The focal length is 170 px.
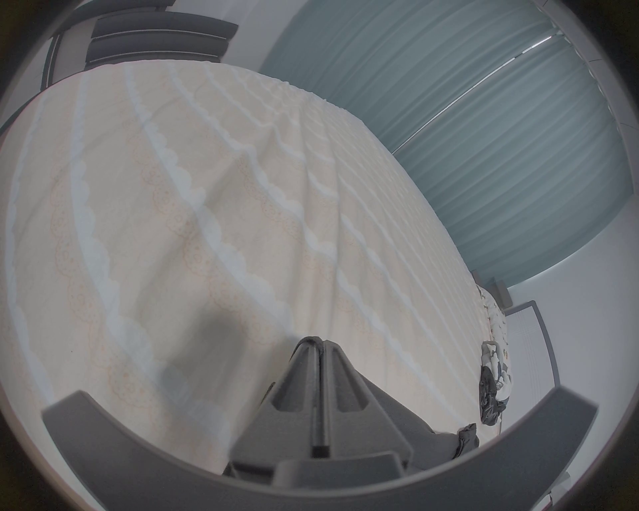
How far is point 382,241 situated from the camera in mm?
258

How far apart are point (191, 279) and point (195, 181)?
0.078 meters

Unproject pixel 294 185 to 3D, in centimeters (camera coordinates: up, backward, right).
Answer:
(7.6, -17.8, -2.6)

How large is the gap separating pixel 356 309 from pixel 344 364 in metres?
0.091

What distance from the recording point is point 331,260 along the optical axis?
16.1 cm

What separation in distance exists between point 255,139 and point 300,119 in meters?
0.159

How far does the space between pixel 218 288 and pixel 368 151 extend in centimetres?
59.5

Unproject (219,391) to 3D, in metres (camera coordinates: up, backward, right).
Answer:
(-0.074, -0.071, -0.055)

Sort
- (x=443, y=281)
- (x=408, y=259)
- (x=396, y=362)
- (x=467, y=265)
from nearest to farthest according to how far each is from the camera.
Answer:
(x=396, y=362), (x=408, y=259), (x=443, y=281), (x=467, y=265)

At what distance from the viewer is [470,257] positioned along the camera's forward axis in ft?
4.102

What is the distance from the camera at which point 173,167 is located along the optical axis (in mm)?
104

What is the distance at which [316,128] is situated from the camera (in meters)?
0.323

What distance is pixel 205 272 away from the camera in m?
0.096

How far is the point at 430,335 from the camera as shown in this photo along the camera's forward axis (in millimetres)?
237

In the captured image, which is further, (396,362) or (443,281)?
(443,281)

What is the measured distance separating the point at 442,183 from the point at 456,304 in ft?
3.750

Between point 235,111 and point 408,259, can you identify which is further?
point 408,259

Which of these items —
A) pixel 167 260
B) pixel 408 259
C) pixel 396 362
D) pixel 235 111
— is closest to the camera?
pixel 167 260

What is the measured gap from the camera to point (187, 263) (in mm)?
90

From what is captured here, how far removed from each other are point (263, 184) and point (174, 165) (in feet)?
0.267

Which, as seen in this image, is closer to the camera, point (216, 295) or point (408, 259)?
point (216, 295)

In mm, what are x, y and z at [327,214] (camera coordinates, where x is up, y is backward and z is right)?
(46, -191, 9)

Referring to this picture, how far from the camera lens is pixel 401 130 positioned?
3.463ft
